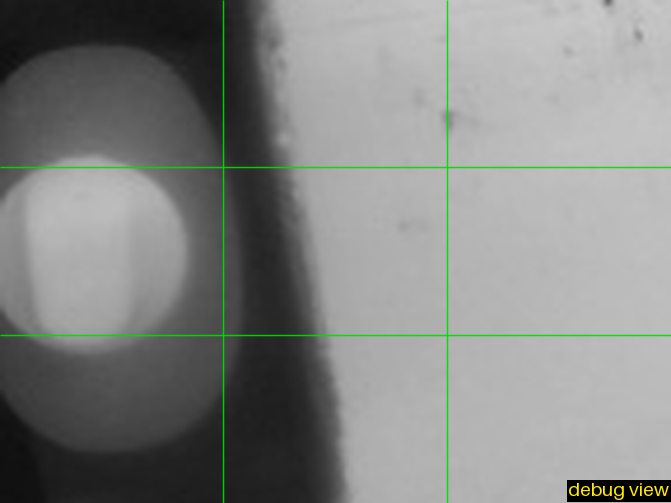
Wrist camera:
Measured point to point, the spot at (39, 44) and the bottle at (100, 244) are 13.8 cm apart.
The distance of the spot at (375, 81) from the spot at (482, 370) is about 11.3 cm.
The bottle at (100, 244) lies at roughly 17.9 cm from the camera.
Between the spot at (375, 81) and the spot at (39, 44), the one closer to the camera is the spot at (39, 44).
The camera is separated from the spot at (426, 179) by 37.2 cm.
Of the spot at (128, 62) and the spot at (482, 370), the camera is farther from the spot at (482, 370).
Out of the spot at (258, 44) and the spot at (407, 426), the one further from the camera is the spot at (407, 426).
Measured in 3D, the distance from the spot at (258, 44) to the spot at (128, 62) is 3.2 cm.
